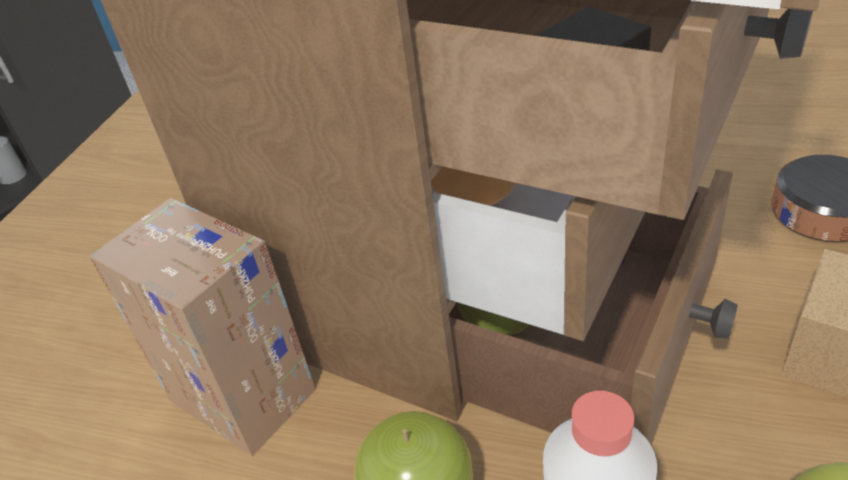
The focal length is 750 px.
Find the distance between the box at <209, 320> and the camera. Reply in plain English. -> In camera coordinates, the box at <209, 320> has a depth of 0.453 meters.
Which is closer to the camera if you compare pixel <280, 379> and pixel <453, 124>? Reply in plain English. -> In the depth comparison of pixel <280, 379> and pixel <453, 124>, the closer one is pixel <453, 124>.
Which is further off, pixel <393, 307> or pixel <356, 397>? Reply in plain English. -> In this photo, of pixel <393, 307> and pixel <356, 397>, the more distant one is pixel <356, 397>.
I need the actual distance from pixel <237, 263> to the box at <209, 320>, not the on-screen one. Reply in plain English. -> The actual distance between pixel <237, 263> and the box at <209, 320> is close to 0.038 meters.
